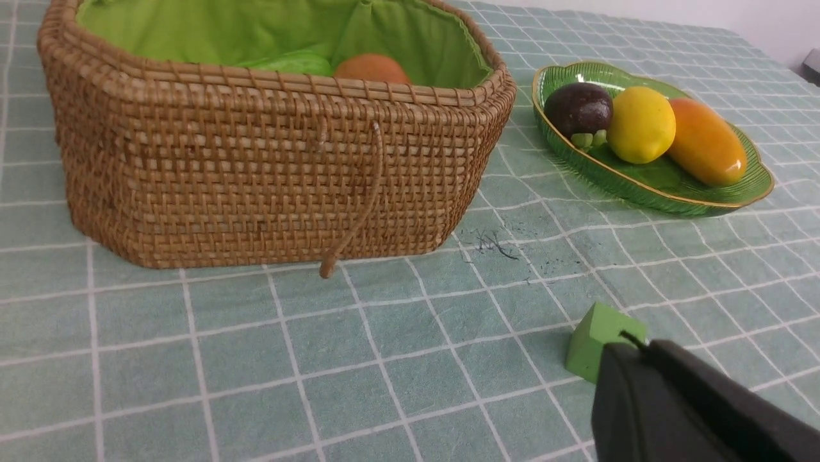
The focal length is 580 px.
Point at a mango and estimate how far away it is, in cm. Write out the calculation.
Location: (707, 151)
Endpoints: (676, 122), (742, 175)
Apparent span = √((742 − 676)² + (175 − 122)²) = 85 px
Physical span ≈ 7.9 cm
Depth = focal length × physical span / apparent span = 580 × 7.9 / 85 = 53.9 cm
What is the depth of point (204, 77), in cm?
27.9
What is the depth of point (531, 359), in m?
0.378
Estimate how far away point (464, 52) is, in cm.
39.1
